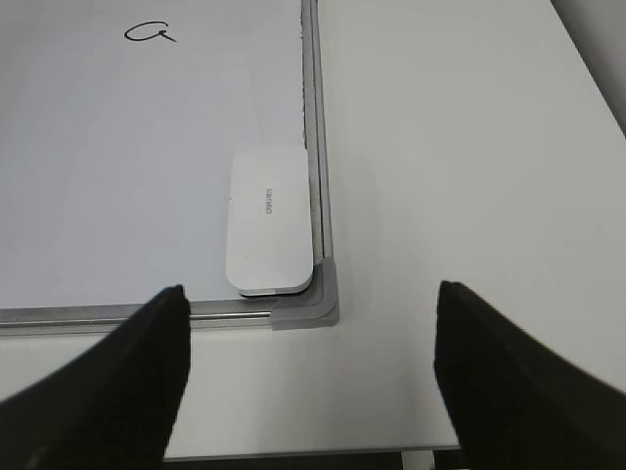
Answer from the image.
I need to center on the eraser @ 268,220. Shift left or right?
1: left
2: right
1
0.38 m forward along the gripper axis — would that still leave it short of the eraser @ 268,220?
1: Yes
2: No
2
